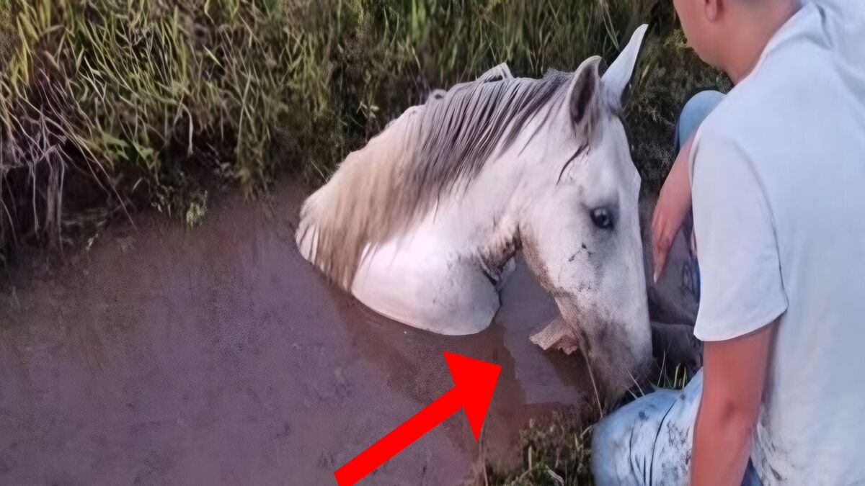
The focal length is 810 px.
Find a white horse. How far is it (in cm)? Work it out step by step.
Position in the image: (494, 209)
Endpoints: (304, 207), (636, 217)
Span in pixels = sqrt((636 - 304)^2 + (217 - 207)^2) = 332 px
Physical span: about 70.0 cm
Depth = focal length * physical span / span in pixels = 810 * 70.0 / 332 = 170.8 cm
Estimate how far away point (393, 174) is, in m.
1.704
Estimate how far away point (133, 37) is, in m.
1.567
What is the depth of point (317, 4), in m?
1.606
